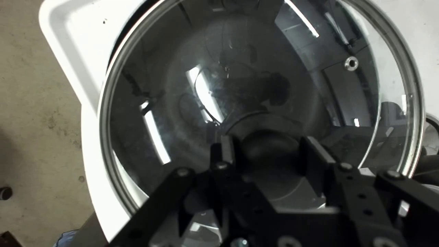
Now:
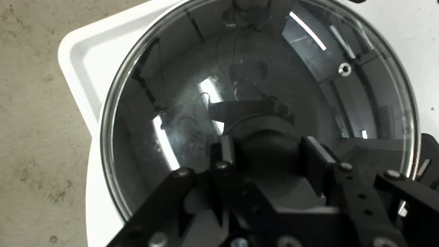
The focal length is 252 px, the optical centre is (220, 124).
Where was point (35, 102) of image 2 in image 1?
[52, 56]
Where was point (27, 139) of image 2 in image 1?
[50, 91]
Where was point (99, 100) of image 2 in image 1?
[82, 63]
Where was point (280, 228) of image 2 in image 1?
on the gripper
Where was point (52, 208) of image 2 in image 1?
[78, 153]
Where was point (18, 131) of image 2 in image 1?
[41, 83]
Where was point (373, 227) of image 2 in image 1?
on the gripper
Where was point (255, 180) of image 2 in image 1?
moved
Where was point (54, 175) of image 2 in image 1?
[77, 124]
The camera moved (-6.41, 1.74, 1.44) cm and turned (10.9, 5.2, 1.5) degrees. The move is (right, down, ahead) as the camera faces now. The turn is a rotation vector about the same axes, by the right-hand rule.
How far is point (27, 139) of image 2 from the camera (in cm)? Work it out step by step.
Same point in image 1: (50, 91)
Lens distortion: small
Without the rotation = (50, 91) rotated by (-10.9, -5.2, -1.5) degrees = (15, 144)
Shift in x = 15 - 27 = -12 px
Pixels from centre = 15 - 220 = -205 px
Depth = (focal length * move right - pixels from centre * move ahead) / shift = (252 * (-6.41) - (-205) * 1.44) / (-12) = (-1615.32 - (-295.2)) / (-12) = -1320.12 / (-12) = 110.0 cm
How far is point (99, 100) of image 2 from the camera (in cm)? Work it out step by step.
Same point in image 1: (82, 63)
Lens distortion: small
Without the rotation = (82, 63) rotated by (-10.9, -5.2, -1.5) degrees = (54, 114)
Shift in x = 54 - 99 = -45 px
Pixels from centre = 54 - 220 = -166 px
Depth = (focal length * move right - pixels from centre * move ahead) / shift = (252 * (-6.41) - (-166) * 1.44) / (-45) = (-1615.32 - (-239.04)) / (-45) = -1376.28 / (-45) = 30.6 cm
